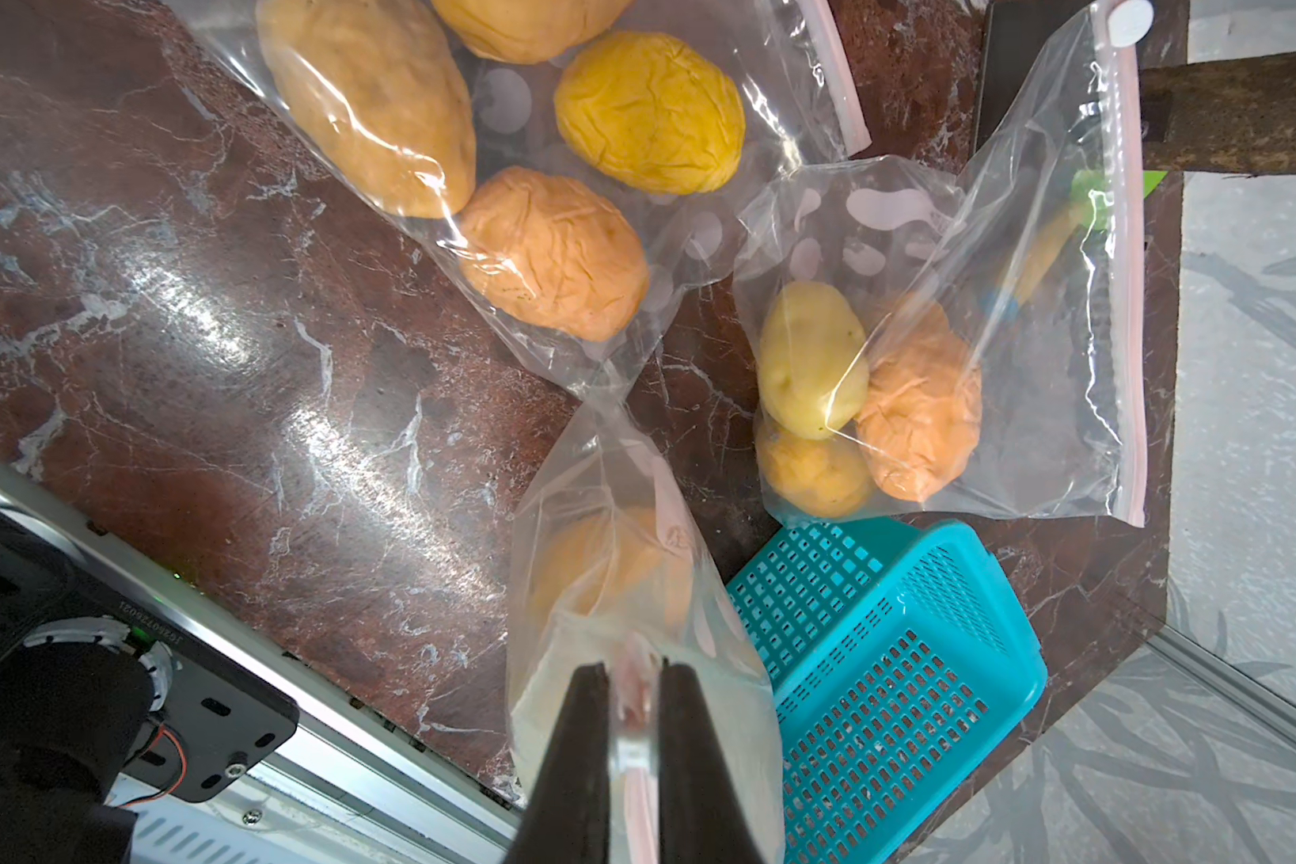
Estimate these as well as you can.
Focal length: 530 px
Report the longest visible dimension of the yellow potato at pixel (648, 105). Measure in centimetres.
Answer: ~8.3 cm.
